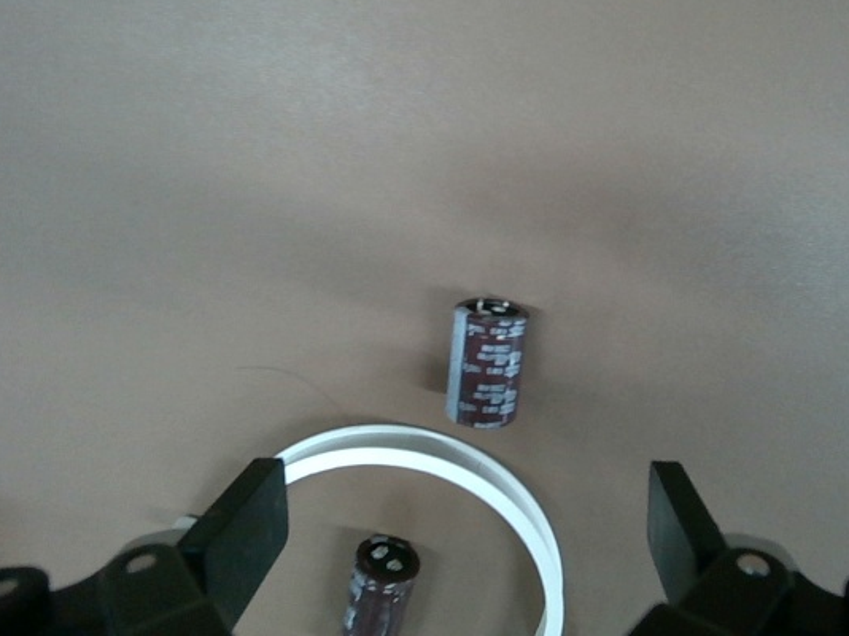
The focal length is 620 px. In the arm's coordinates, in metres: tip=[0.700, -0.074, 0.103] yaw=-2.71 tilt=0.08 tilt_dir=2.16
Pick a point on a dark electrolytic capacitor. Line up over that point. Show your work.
Dark electrolytic capacitor: at (488, 333)
Spot straight below the gripper: (476, 387)
Error right in the picture ~ 0.005 m
Error up in the picture ~ 0.022 m
Picture right, in the arm's axes = (cos(yaw), sin(yaw)) = (cos(-2.71), sin(-2.71)) = (-0.908, -0.418)
Picture up, in the arm's axes = (-sin(yaw), cos(yaw)) = (0.418, -0.908)
Move = error right * picture right + error up * picture up = 0.005 * (-0.908, -0.418) + 0.022 * (0.418, -0.908) = (0.005, -0.022) m
Target = tip + move = (0.700, -0.074) + (0.005, -0.022) = (0.705, -0.096) m
Distance to move = sqrt(0.005**2 + (-0.022)**2) = 0.023 m
Lined up to begin with (within 0.02 m)? 0.023 >= 0.02, so no
